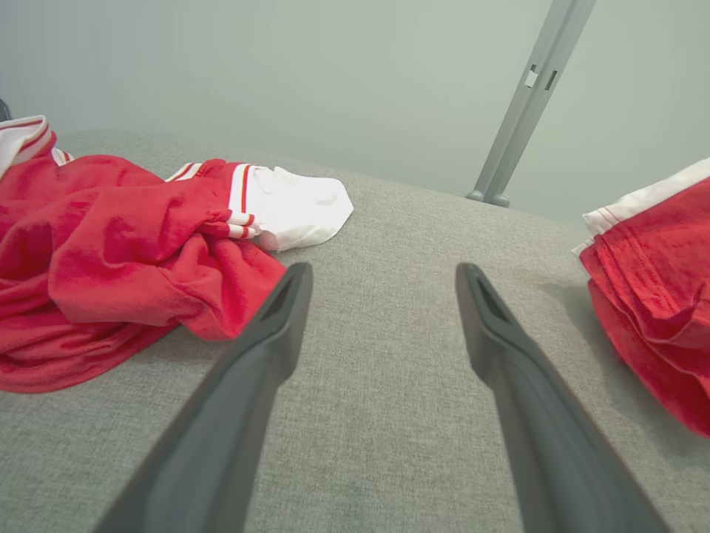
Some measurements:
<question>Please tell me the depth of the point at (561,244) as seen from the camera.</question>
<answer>36.1cm.</answer>
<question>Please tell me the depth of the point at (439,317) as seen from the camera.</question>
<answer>24.6cm.</answer>
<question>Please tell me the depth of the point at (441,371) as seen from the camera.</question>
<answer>21.3cm.</answer>
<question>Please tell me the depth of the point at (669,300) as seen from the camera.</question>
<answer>21.3cm.</answer>
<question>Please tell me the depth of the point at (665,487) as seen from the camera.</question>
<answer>18.3cm.</answer>
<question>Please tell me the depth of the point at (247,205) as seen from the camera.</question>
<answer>28.5cm.</answer>
